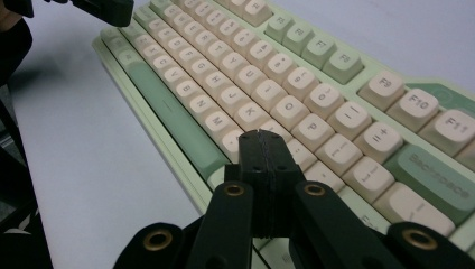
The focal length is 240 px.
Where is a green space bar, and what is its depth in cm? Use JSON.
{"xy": [203, 154], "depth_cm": 14.3}
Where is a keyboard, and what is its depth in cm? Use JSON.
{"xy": [224, 70], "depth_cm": 17.5}
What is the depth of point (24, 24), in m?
0.235
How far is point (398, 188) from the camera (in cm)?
11.2
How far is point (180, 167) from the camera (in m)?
0.147
